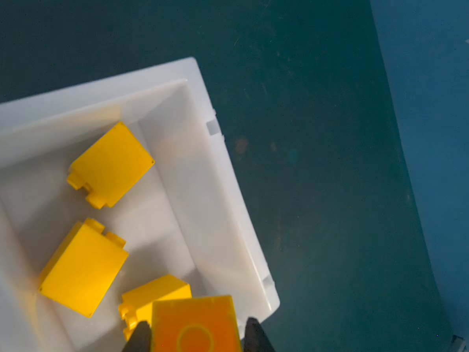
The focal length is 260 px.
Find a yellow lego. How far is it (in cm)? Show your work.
Pixel: (194, 344)
Opposite edges: (151, 343), (240, 343)
Size in the image = 240 - 151 = 89 px
True size ≈ 2.6 cm
Distance = focal length · true size / size in the image = 260 · 2.6 / 89 = 7.6 cm
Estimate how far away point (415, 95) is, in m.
0.355
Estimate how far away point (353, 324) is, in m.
0.309
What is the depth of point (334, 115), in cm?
30.9
